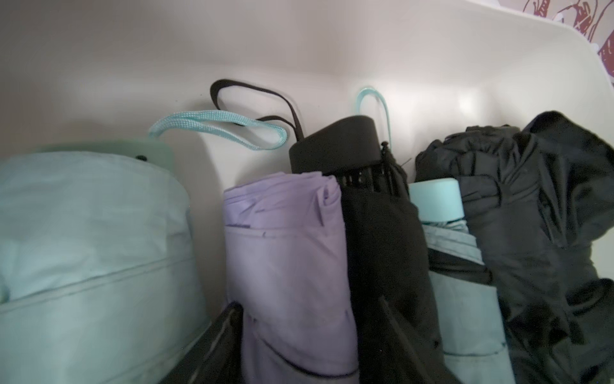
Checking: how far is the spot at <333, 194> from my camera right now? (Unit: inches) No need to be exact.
3
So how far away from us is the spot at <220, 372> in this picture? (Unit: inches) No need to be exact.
3
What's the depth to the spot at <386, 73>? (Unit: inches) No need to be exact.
6
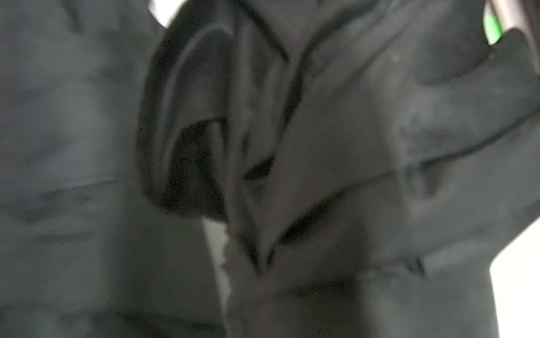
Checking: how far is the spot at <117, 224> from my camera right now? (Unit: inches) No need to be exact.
5
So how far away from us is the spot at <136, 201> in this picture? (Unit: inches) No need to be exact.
6
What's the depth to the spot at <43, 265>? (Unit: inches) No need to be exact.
5
